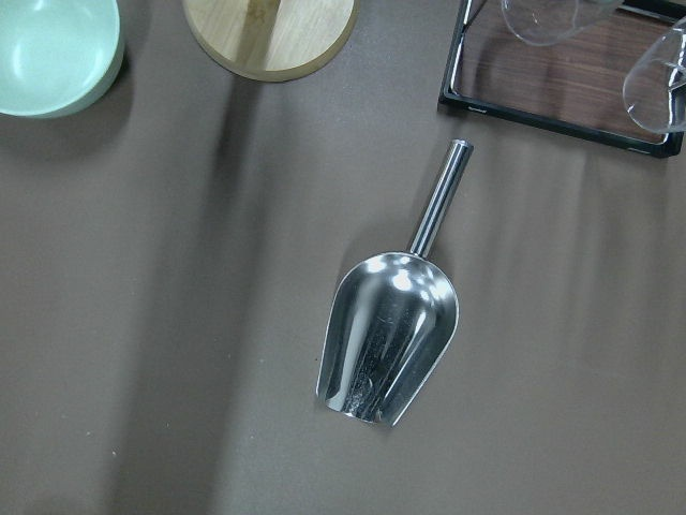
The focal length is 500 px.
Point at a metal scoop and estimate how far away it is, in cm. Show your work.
Pixel: (393, 311)
Endpoints: (368, 259), (458, 304)
Apparent size = √((458 - 368)² + (304 - 259)²) = 101 px
True size ≈ 7.7 cm
Depth = focal length · true size / apparent size = 500 · 7.7 / 101 = 38.1 cm
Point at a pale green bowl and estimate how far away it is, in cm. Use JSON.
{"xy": [60, 45], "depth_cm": 40.7}
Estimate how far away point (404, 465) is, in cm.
42.0
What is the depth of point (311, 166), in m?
0.424
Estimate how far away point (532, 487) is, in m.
0.425
